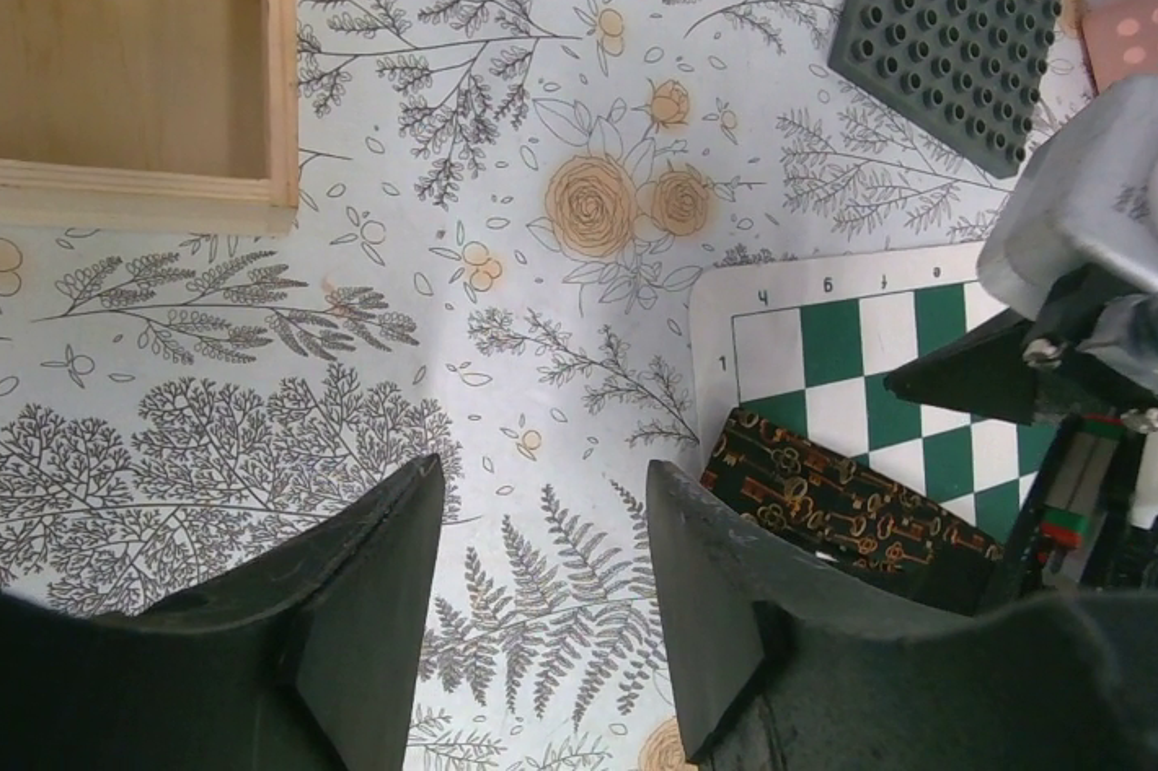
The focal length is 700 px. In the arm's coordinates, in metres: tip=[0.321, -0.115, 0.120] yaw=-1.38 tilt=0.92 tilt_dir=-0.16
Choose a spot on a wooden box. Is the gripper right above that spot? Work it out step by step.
Wooden box: at (69, 106)
Going straight down, the gripper lands at: (416, 431)
Offset right in the image ≈ -0.102 m
Offset up in the image ≈ 0.098 m
Image right, in the arm's axes = (cos(yaw), sin(yaw)) = (cos(-1.38), sin(-1.38)) = (0.190, -0.982)
Image up, in the arm's axes = (-sin(yaw), cos(yaw)) = (0.982, 0.190)
Move = offset right × image right + offset up × image up = -0.102 × (0.190, -0.982) + 0.098 × (0.982, 0.190) = (0.077, 0.119) m
Goal = tip + move = (0.321, -0.115) + (0.077, 0.119) = (0.398, 0.004) m
Distance to move = √(0.077² + 0.119²) = 0.142 m
Lined up (within 0.02 m)? 0.142 ≥ 0.02, so no
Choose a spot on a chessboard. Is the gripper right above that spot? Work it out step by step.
Chessboard: at (813, 323)
Going straight down, the gripper lands at: (416, 431)
Offset right in the image ≈ 0.180 m
Offset up in the image ≈ 0.043 m
Image right, in the arm's axes = (cos(yaw), sin(yaw)) = (cos(-1.38), sin(-1.38)) = (0.190, -0.982)
Image up, in the arm's axes = (-sin(yaw), cos(yaw)) = (0.982, 0.190)
Move = offset right × image right + offset up × image up = 0.180 × (0.190, -0.982) + 0.043 × (0.982, 0.190) = (0.076, -0.169) m
Goal = tip + move = (0.321, -0.115) + (0.076, -0.169) = (0.397, -0.284) m
Distance to move = √(0.076² + (-0.169)²) = 0.185 m
Lined up (within 0.02 m)? 0.185 ≥ 0.02, so no
